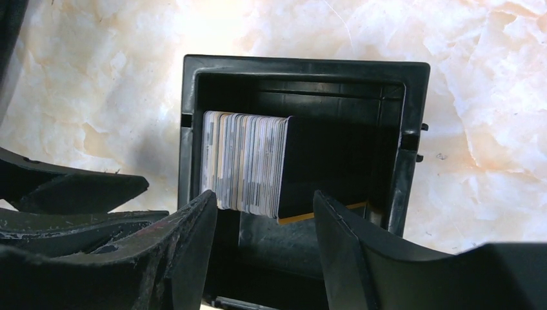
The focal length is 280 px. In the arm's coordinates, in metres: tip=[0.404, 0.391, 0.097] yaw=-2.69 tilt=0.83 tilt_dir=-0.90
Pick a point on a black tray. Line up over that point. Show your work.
Black tray: at (257, 279)
Going straight down, the gripper lands at: (266, 194)
Gap right in the image ≈ -0.023 m
Gap up in the image ≈ -0.080 m
Image right, in the arm's axes = (cos(yaw), sin(yaw)) = (cos(-2.69), sin(-2.69)) = (-0.900, -0.436)
Image up, in the arm's axes = (-sin(yaw), cos(yaw)) = (0.436, -0.900)
Move = gap right × image right + gap up × image up = -0.023 × (-0.900, -0.436) + (-0.080) × (0.436, -0.900) = (-0.014, 0.082) m
Goal = tip + move = (0.404, 0.391) + (-0.014, 0.082) = (0.390, 0.473) m
Length of the move = √((-0.014)² + 0.082²) = 0.083 m
Lined up before the move (within 0.02 m)? 0.083 ≥ 0.02, so no
